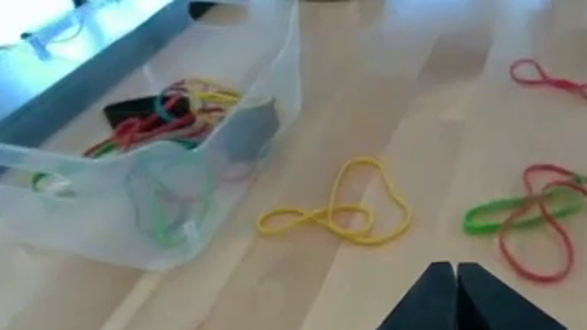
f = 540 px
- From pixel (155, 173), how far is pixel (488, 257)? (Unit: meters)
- It comes to 0.169 m.
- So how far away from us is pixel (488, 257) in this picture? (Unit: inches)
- It's about 10.4 in away.
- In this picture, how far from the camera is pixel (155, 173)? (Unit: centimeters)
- Approximately 26.2 cm.
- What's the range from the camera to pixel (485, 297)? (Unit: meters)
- I'd estimate 0.082 m.
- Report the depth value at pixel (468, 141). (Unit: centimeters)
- Its depth is about 34.5 cm.
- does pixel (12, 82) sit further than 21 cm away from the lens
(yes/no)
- yes
